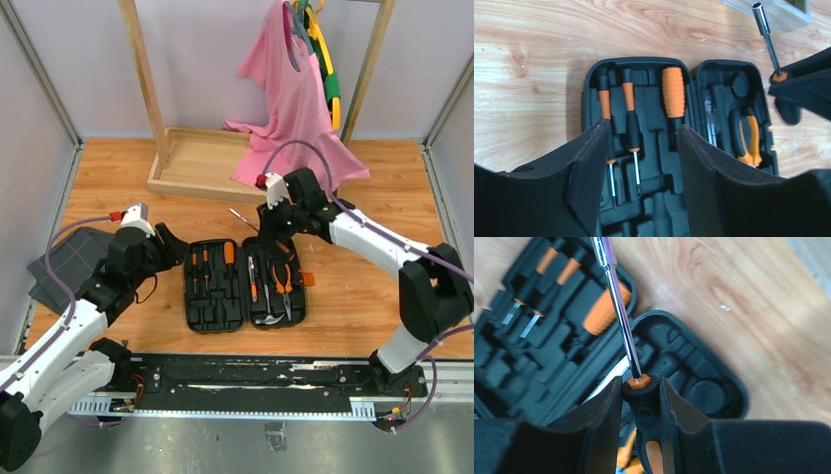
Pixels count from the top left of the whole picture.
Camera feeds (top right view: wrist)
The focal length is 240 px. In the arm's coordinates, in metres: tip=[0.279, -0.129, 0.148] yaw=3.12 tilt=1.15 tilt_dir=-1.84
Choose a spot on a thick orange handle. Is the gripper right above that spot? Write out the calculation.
Thick orange handle: at (674, 92)
Where the gripper would land: (583, 134)
Gap right in the image ≈ 0.098 m
Gap up in the image ≈ 0.056 m
Image right, in the arm's axes = (cos(yaw), sin(yaw)) = (cos(3.12), sin(3.12)) = (-1.000, 0.022)
Image up, in the arm's axes = (-sin(yaw), cos(yaw)) = (-0.022, -1.000)
Move = gap right × image right + gap up × image up = 0.098 × (-1.000, 0.022) + 0.056 × (-0.022, -1.000) = (-0.099, -0.054) m
Goal = tip + move = (0.279, -0.129) + (-0.099, -0.054) = (0.180, -0.183) m
Distance to move = √((-0.099)² + (-0.054)²) = 0.113 m
Lined up (within 0.02 m)? 0.113 ≥ 0.02, so no
